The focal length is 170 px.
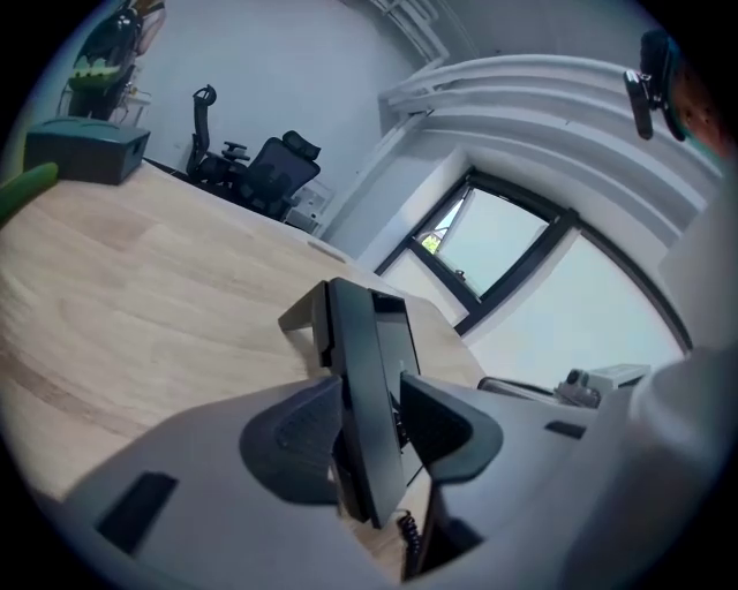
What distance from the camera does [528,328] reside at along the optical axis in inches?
30.80

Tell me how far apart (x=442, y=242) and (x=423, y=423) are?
5.747 feet

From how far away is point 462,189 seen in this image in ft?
4.119

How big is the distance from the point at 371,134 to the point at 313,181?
89.9 centimetres

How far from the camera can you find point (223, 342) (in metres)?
0.125

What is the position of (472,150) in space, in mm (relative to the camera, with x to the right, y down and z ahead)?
(790, -1096, 996)

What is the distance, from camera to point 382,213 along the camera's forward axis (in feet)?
4.707

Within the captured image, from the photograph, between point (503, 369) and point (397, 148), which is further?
point (397, 148)

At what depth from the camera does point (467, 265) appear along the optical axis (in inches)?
53.04

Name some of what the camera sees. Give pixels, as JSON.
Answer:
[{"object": "telephone handset", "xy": [362, 345]}]

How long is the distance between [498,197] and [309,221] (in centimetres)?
196.8

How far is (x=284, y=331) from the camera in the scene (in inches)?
7.24

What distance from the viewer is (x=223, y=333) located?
0.428 ft

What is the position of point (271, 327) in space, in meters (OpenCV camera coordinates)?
(-0.108, 0.039, 0.175)

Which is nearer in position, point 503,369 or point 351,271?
point 351,271

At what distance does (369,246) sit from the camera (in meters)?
1.428

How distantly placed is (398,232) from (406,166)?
0.686 meters

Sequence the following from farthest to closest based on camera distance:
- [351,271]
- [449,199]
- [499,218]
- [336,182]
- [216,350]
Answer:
[336,182] → [449,199] → [499,218] → [351,271] → [216,350]
